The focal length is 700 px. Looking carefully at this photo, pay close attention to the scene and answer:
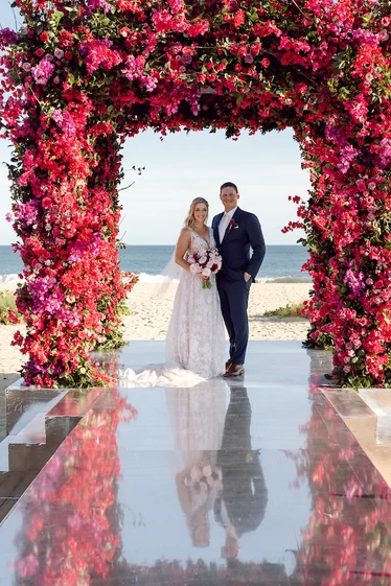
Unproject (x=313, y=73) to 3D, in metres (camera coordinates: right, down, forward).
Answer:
(1.07, -1.99, 6.28)

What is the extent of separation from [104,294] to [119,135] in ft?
6.61

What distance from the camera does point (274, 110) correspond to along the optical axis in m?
6.74

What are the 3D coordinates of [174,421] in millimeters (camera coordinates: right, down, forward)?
(-170, 1026, 5651)

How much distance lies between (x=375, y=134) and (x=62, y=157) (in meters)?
2.81

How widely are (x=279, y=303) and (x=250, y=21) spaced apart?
18.8 meters

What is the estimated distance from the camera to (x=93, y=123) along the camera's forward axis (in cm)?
665

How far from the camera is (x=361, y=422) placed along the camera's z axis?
5.64 meters

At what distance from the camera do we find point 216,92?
6.28m

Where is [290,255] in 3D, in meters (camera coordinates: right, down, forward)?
(9.24, -3.68, 68.26)

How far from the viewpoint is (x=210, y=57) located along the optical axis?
242 inches

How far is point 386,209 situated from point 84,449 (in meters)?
3.40

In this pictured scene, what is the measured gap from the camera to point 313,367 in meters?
8.05

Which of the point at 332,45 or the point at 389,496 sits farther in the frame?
the point at 332,45

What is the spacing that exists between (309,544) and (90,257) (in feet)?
12.4

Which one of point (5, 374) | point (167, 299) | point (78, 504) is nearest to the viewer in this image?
point (78, 504)

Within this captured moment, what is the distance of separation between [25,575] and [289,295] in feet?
84.8

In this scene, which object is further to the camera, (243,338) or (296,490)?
(243,338)

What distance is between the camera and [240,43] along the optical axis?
19.8 feet

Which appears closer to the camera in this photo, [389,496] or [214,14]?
[389,496]

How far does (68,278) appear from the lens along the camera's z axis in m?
6.43

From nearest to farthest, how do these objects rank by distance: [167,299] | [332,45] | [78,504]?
[78,504] < [332,45] < [167,299]

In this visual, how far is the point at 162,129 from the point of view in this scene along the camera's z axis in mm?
7443
